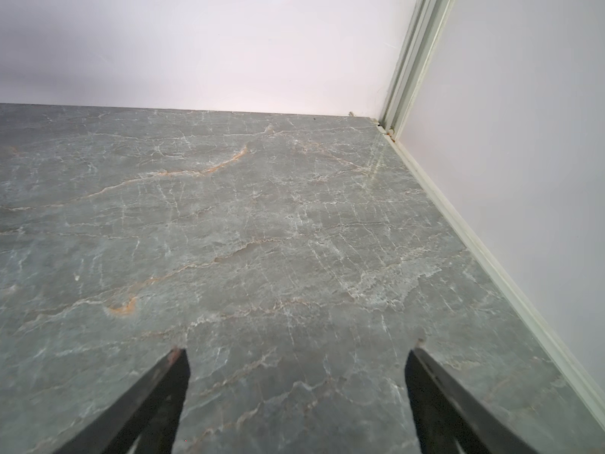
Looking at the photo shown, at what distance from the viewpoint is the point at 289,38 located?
1.166 feet

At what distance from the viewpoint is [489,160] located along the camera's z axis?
0.978ft

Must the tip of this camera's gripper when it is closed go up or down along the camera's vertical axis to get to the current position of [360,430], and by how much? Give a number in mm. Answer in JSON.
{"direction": "down", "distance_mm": 63}

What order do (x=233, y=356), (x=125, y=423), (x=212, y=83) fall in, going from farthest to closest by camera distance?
(x=212, y=83), (x=233, y=356), (x=125, y=423)

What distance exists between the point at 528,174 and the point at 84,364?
0.396 metres

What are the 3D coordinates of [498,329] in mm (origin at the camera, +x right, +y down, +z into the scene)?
(156, 76, 210)

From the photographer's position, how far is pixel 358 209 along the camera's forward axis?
28.2 centimetres

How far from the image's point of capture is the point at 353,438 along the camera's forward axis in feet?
0.493

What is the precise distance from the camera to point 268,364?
0.554 feet

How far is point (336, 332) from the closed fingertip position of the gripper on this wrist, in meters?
0.099

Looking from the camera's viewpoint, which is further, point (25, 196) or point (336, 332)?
point (25, 196)

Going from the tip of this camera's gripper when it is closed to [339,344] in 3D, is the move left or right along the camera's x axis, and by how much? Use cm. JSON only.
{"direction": "right", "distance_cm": 2.9}

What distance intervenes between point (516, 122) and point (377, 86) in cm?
21.5

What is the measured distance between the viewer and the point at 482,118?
1.022 ft

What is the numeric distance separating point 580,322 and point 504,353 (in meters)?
0.078

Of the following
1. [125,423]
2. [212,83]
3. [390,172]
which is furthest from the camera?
[212,83]

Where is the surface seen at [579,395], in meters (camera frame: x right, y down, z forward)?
(0.191, 0.109, 0.185)

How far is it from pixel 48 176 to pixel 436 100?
0.482 m

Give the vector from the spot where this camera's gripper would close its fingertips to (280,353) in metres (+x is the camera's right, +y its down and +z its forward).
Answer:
(-0.013, 0.032, 0.078)

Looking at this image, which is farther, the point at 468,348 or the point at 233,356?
the point at 468,348

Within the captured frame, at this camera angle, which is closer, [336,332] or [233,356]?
[233,356]

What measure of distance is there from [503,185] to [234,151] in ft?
1.025

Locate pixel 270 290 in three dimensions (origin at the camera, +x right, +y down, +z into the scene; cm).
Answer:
(-2.6, 4.7, 20.3)

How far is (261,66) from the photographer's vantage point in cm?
37.0

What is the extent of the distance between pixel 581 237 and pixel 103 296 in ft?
1.257

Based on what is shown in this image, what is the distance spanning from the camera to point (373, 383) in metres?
0.171

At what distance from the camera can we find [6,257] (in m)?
0.190
